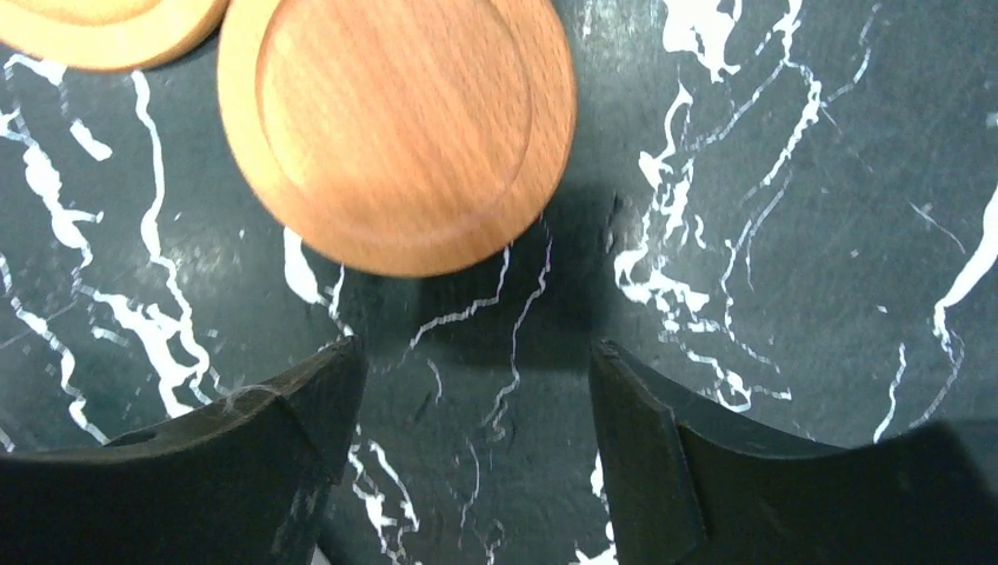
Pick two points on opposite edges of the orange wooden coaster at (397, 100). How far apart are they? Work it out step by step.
Real span ≈ 8.9 cm
Edge pixels: (228, 138), (571, 138)
Apparent span = 571 - 228 = 343 px
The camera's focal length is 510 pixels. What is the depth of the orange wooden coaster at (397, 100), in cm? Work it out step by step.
Depth = focal length · real span / apparent span = 510 · 8.9 / 343 = 13.2 cm
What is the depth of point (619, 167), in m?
0.138
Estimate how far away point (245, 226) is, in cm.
14.9
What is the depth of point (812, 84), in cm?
12.8
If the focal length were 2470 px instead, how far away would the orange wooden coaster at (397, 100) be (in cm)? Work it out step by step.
Depth = focal length · real span / apparent span = 2470 · 8.9 / 343 = 64.1 cm
